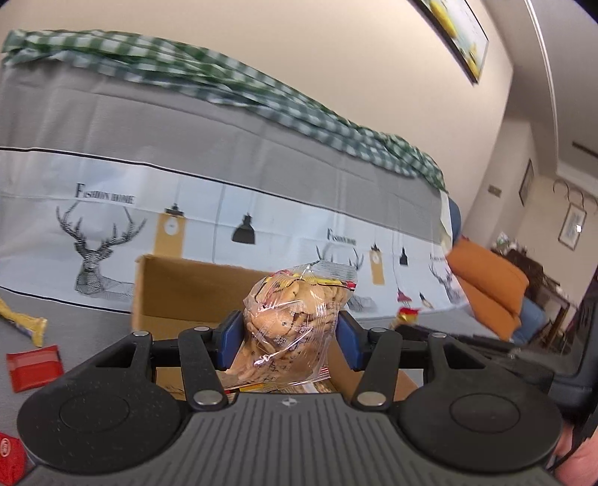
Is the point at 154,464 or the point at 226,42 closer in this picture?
the point at 154,464

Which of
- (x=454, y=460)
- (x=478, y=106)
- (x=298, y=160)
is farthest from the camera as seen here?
(x=478, y=106)

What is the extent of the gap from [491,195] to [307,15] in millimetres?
2798

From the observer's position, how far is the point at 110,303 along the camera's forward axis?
0.378 metres

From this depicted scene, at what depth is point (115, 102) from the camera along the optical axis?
407mm

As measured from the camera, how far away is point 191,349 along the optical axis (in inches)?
3.28

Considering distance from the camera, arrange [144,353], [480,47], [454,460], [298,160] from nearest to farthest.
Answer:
[454,460] < [144,353] < [298,160] < [480,47]

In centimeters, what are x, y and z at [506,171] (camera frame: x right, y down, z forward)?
(232.1, -85.2, 224.4)

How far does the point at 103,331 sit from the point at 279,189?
494 millimetres

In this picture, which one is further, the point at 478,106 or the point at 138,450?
the point at 478,106

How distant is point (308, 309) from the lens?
13.8 cm

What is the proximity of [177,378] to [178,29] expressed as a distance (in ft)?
2.557

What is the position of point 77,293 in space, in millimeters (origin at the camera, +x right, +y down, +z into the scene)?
(-351, 71, 355)

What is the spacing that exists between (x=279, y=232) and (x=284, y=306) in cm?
54.0

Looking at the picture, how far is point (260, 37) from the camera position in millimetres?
626

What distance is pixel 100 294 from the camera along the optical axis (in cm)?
38.4

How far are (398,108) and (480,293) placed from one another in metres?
0.899

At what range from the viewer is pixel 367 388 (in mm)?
64

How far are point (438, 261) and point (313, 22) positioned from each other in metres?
1.083

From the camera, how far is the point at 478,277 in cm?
109.3

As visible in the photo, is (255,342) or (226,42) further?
(226,42)

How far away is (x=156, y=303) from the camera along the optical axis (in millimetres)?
359

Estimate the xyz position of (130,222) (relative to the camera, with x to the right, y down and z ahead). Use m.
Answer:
(-0.311, -0.055, 0.473)
